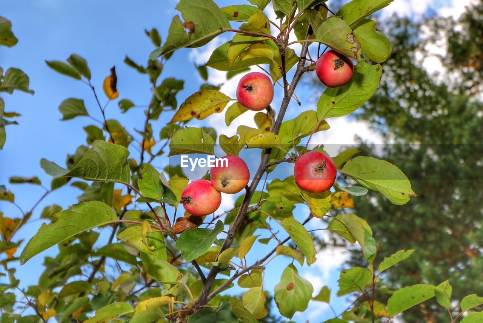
the green leaf @ column 68, row 226 depth estimate: 44.8 centimetres
range the green leaf @ column 68, row 226 to the yellowing leaf @ column 201, row 105: 14.9 centimetres
distance the crab apple @ column 315, row 172 to the tree branch @ column 256, row 175: 5.3 centimetres
depth to the tree branch @ column 256, row 175: 45.7 centimetres
sensor-to-surface at column 204, row 26 distance: 41.2 centimetres
the crab apple @ column 315, row 172 distance from viewpoint: 42.8 centimetres
measured depth of the surface at column 308, row 6: 44.1 centimetres
